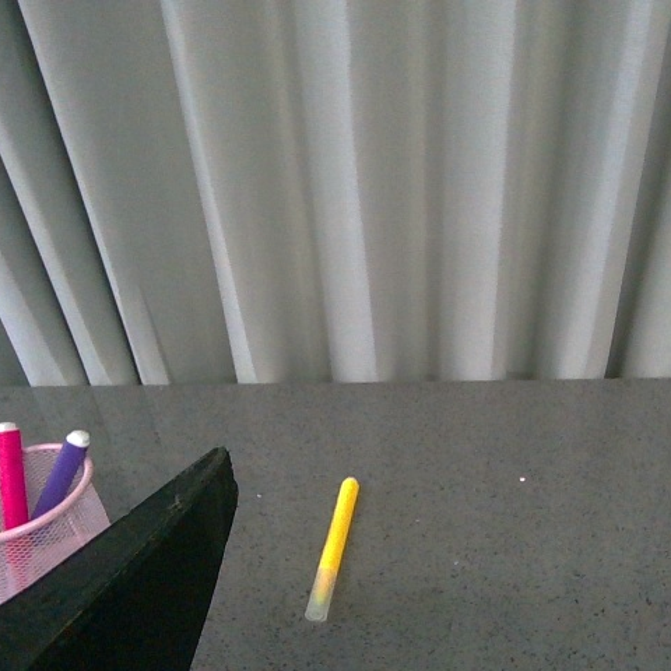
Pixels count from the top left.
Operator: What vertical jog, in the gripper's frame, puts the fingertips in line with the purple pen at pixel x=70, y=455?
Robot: down: 18.9 centimetres
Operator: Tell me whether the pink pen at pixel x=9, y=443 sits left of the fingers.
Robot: yes
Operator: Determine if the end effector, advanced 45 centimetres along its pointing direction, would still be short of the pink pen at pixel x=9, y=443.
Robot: no
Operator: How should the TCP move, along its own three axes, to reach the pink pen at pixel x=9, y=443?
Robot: left: 28.4 centimetres, down: 18.1 centimetres, forward: 21.7 centimetres
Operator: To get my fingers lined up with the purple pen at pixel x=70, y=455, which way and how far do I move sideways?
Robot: left: 24.2 centimetres
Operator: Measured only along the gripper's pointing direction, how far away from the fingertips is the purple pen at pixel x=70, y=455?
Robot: 21.4 centimetres
